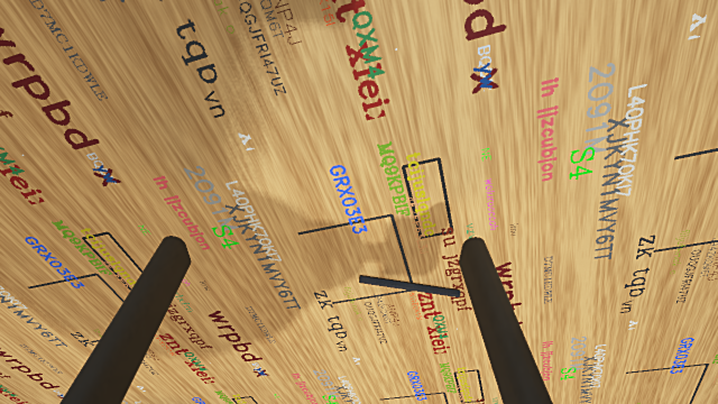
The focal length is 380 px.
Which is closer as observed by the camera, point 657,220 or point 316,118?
point 316,118

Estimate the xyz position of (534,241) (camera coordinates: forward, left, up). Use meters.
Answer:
(0.170, -0.078, -0.018)

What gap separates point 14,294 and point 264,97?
18.8cm

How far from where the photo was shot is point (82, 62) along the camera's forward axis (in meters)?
0.13

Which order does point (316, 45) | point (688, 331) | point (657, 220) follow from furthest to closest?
point (688, 331)
point (657, 220)
point (316, 45)

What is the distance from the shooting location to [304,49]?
125mm

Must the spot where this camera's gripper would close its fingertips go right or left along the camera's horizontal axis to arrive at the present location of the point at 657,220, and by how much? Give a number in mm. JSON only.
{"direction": "right", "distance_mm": 138}

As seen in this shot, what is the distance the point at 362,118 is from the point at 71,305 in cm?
19.4

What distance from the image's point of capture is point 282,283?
0.19 meters

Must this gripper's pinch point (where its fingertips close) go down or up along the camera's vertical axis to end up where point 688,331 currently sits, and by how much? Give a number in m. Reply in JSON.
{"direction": "down", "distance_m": 0.052}

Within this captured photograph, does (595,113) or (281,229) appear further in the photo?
(281,229)

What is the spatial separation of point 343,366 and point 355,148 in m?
0.15

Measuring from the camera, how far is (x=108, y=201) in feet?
0.54

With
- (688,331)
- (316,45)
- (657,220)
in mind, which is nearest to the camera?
(316,45)

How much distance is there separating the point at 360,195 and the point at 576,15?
0.10 metres

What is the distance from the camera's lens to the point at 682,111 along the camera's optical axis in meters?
0.13

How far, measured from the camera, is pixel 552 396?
24.8cm

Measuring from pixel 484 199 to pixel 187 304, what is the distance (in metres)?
0.16

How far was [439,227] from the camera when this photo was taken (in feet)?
0.55

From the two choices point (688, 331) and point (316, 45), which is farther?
point (688, 331)

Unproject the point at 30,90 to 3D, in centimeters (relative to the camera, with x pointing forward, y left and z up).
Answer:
(13.6, 11.7, 4.0)

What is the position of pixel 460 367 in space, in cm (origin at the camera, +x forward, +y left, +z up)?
(23.1, -6.2, -10.1)

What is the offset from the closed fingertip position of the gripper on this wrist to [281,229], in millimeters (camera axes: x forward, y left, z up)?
(34, 23, 5)

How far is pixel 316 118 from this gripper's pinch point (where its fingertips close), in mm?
48

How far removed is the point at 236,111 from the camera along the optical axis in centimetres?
13.8

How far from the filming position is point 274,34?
122mm

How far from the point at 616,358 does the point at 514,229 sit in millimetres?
125
